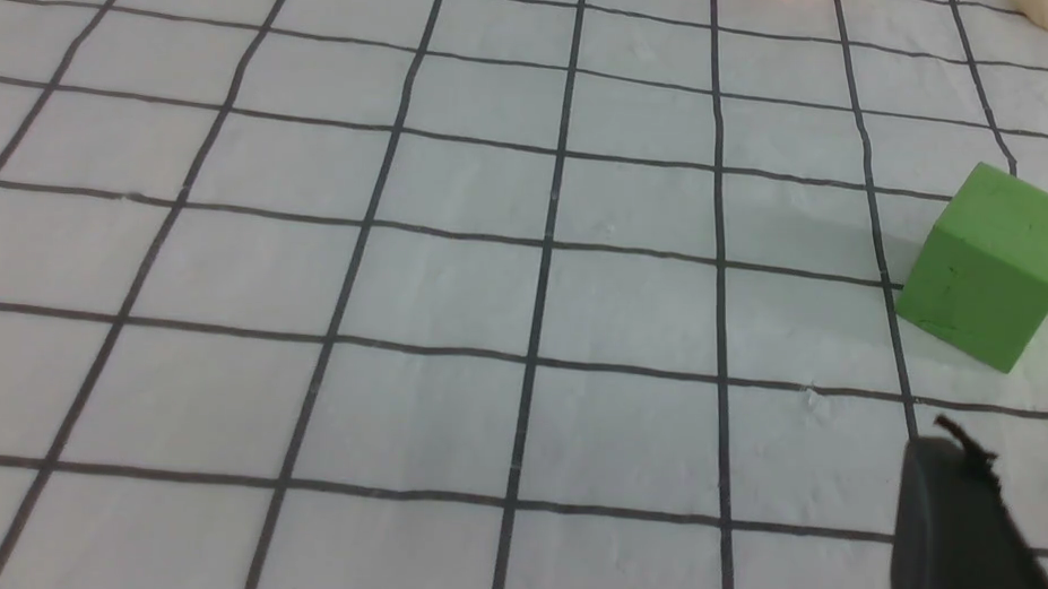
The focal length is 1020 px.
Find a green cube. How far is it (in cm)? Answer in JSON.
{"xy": [1008, 234], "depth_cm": 25.6}
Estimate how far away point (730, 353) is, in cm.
25.9
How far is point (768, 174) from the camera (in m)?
0.310
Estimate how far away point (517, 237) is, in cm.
27.5
